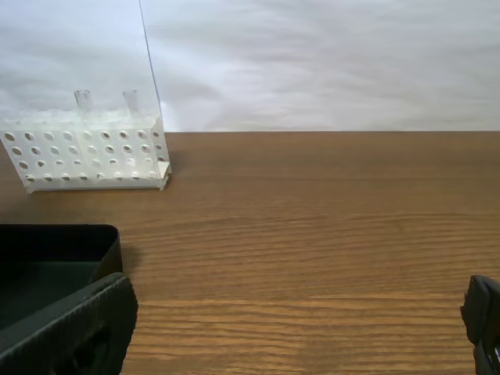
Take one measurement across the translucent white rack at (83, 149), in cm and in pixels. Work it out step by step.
True span ≈ 12.7 cm
Opposite edges: (83, 91), (85, 188)
Span in the image = √((85 - 83)² + (188 - 91)²) = 97 px
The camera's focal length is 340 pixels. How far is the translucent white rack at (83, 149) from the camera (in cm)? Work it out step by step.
Depth = focal length × true span / span in the image = 340 × 12.7 / 97 = 44.5 cm
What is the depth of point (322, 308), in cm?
30.2
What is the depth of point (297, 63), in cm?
57.0
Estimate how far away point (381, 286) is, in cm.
32.5
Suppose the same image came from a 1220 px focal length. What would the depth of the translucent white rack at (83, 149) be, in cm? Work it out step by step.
Depth = focal length × true span / span in the image = 1220 × 12.7 / 97 = 159.7 cm
